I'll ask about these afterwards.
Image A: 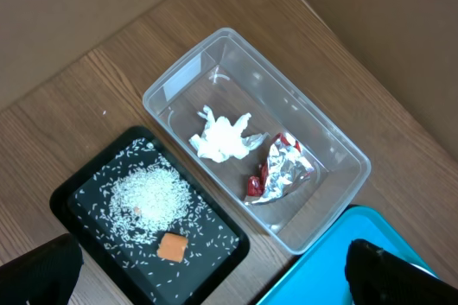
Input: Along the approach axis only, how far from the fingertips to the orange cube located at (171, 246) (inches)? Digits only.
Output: 9.9
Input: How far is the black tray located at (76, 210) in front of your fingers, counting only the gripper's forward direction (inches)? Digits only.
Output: 11.3
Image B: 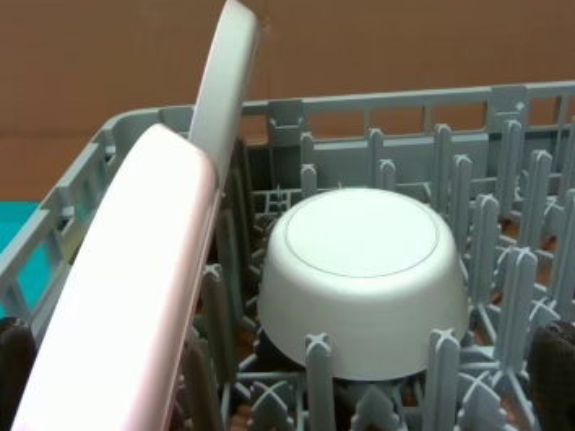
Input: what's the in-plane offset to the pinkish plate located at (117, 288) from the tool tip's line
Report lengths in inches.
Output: left 1.3; up 0.1
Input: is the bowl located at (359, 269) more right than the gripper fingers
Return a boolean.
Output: True
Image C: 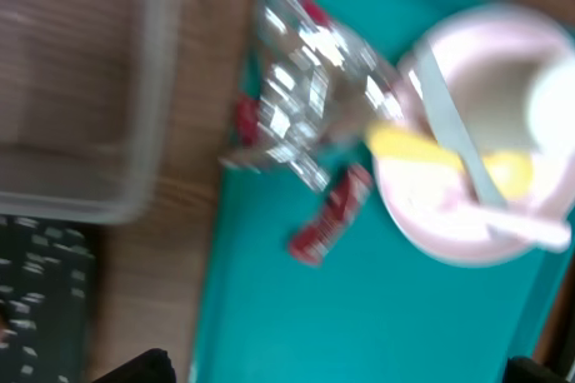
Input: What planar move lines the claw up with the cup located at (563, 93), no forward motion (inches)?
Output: right 5.1; up 1.5
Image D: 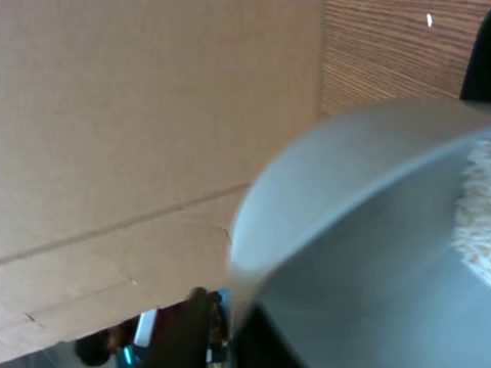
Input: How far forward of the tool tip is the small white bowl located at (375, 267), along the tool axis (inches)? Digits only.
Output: 1.6
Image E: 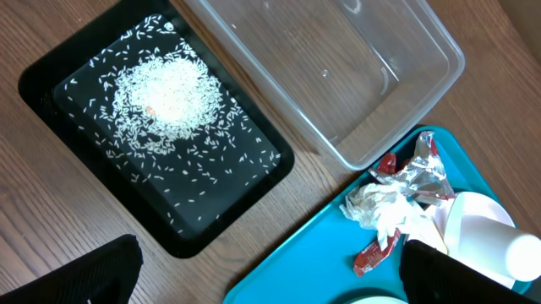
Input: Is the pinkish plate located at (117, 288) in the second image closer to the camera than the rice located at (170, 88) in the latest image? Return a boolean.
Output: True
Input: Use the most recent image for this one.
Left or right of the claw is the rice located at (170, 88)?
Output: left
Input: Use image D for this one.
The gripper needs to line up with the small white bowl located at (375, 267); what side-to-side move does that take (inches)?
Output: right 2.6
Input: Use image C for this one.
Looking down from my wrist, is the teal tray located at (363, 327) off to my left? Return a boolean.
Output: False
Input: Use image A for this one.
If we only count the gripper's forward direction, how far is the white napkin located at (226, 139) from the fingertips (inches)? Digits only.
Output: 13.7
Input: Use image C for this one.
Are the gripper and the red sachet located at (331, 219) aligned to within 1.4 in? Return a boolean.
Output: False
